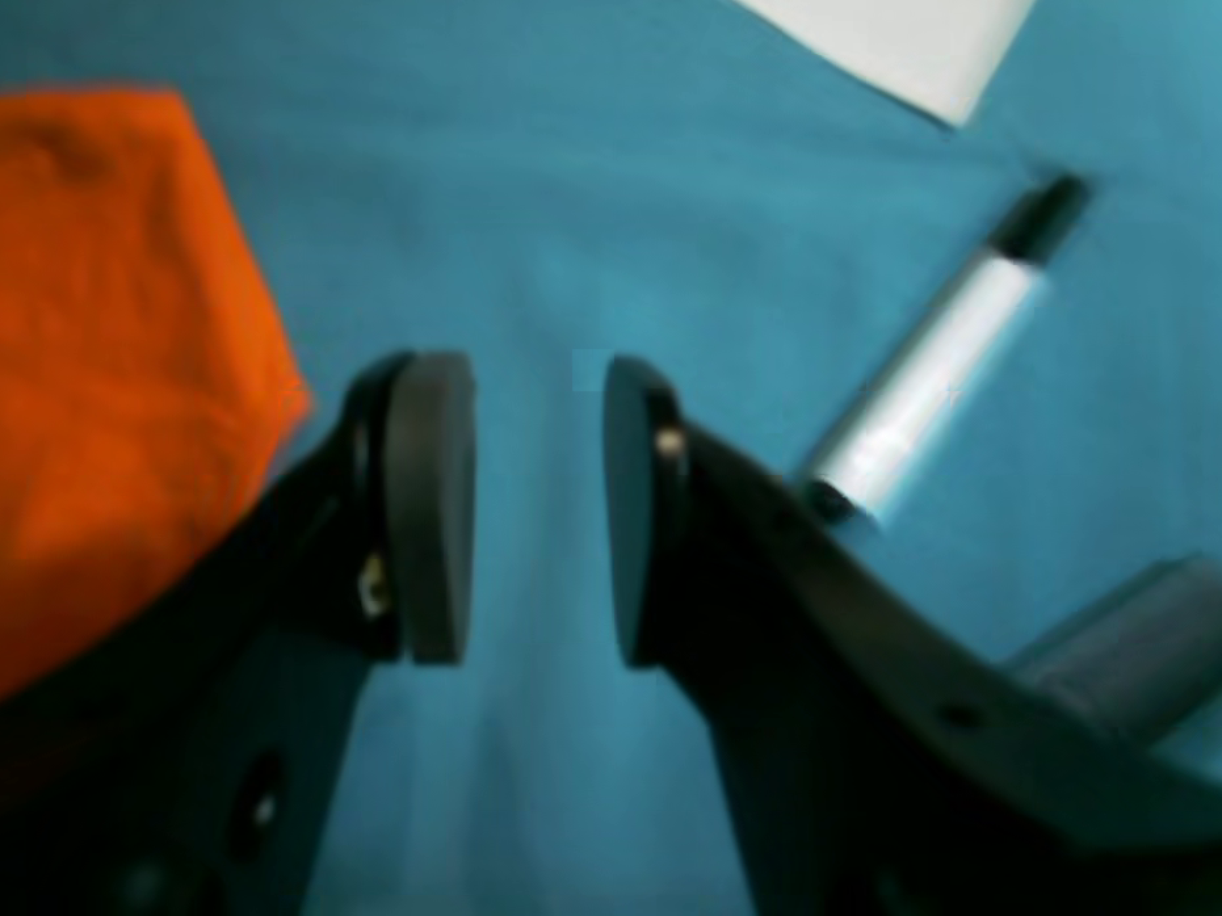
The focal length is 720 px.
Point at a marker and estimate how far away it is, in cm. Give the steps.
Position in the image: (877, 445)
Endpoints: (917, 325), (983, 370)
Apparent size = sqrt((983 - 917)^2 + (370 - 325)^2) = 80 px
Physical size: about 2.5 cm
Depth = focal length * physical size / apparent size = 720 * 2.5 / 80 = 22.5 cm
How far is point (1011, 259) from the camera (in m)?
0.237
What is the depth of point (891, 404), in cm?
22.6
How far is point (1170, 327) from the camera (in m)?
0.243
